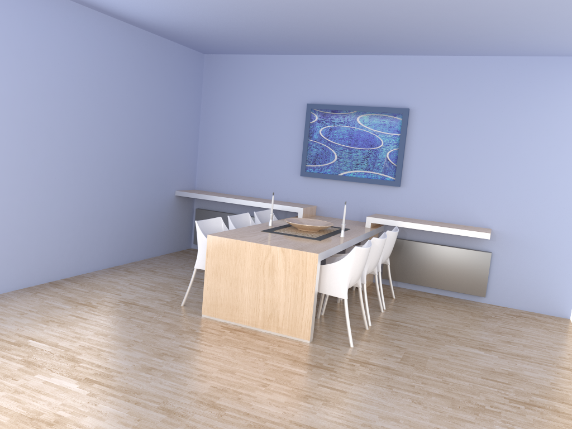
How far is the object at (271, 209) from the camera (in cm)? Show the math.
Endpoints: (274, 193), (270, 226)
Real size ≈ 34.1 cm
Apparent size = √((274 - 270)² + (226 - 193)²) = 33 px
Focal length ≈ 500 px
Distance from the camera = focal length · real size / apparent size = 500 · 34.1 / 33 = 516.7 cm
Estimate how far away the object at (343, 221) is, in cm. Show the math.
Endpoints: (345, 201), (342, 237)
Real size ≈ 34.1 cm
Apparent size = √((345 - 342)² + (237 - 201)²) = 36 px
Distance from the camera = focal length · real size / apparent size = 500 · 34.1 / 36 = 473.6 cm
